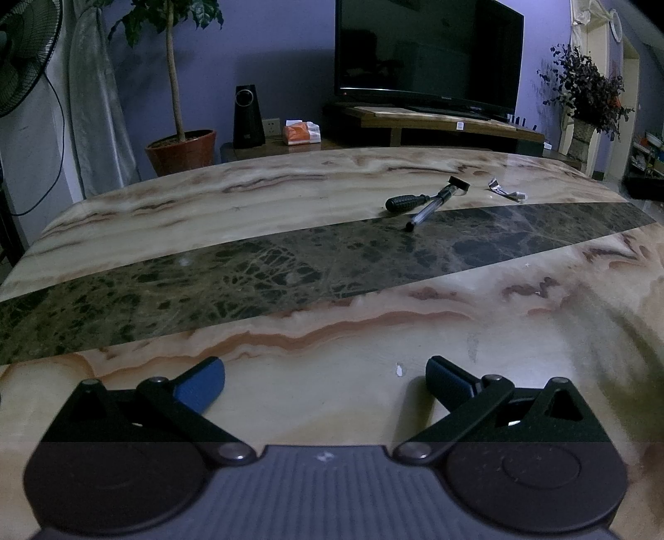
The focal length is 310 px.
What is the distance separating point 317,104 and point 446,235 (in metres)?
1.281

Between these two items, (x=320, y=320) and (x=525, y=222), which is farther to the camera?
(x=525, y=222)

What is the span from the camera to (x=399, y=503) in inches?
1.73

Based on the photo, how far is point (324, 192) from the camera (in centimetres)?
35.5

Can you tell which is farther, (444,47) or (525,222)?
(444,47)

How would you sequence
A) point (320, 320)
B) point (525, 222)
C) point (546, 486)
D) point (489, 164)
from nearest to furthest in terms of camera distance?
point (546, 486) < point (320, 320) < point (525, 222) < point (489, 164)

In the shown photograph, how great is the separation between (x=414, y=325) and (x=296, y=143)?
1065 millimetres

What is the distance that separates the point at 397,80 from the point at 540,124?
1.511 metres

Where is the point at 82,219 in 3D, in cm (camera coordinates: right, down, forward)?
(-35.6, -9.7, 33.7)

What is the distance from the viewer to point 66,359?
0.152 meters

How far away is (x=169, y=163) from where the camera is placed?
82.5 centimetres

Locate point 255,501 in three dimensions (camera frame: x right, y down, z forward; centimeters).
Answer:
(-1.3, 3.9, 4.5)

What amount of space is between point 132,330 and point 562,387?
0.768ft

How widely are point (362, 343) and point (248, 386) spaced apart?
2.69 inches

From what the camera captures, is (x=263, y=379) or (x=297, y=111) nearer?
(x=263, y=379)

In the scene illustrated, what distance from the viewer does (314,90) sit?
1217 mm

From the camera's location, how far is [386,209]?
1.035 ft

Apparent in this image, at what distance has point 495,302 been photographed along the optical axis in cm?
20.0

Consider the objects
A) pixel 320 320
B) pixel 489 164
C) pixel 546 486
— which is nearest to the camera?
pixel 546 486

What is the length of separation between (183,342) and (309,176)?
30.0cm

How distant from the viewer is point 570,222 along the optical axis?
32.6 centimetres

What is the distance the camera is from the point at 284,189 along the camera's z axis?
36.2 centimetres

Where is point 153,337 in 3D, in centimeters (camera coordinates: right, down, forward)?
(-11.2, 3.3, 17.4)
